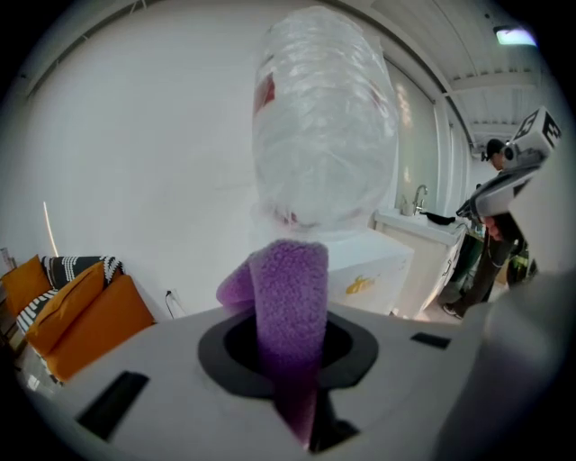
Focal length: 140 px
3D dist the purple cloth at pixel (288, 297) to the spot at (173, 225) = 71.4 centimeters
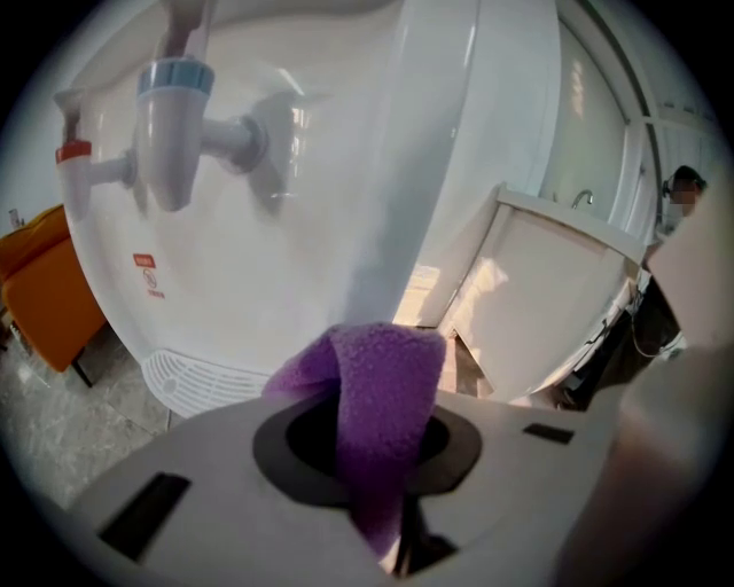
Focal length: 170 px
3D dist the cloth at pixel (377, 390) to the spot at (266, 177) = 11.1 centimeters
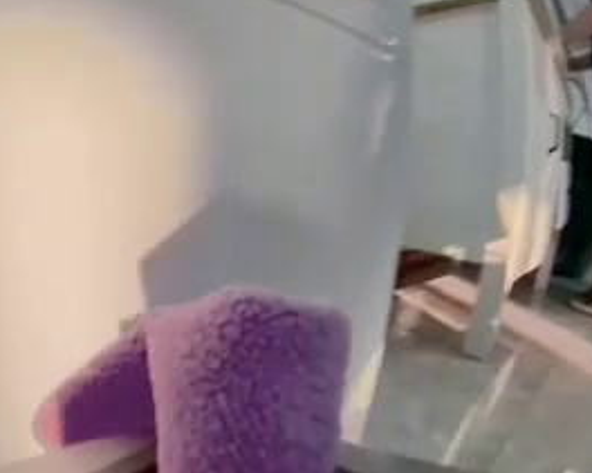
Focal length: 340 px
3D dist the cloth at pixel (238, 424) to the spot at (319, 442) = 1.7 centimeters
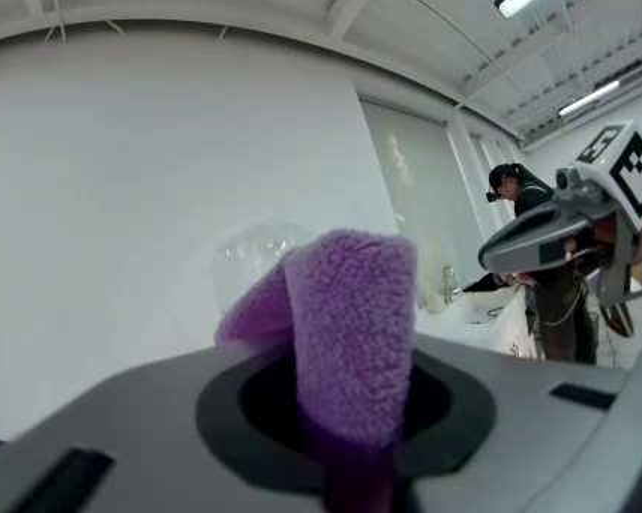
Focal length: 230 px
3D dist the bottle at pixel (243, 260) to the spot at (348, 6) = 161.6 centimeters
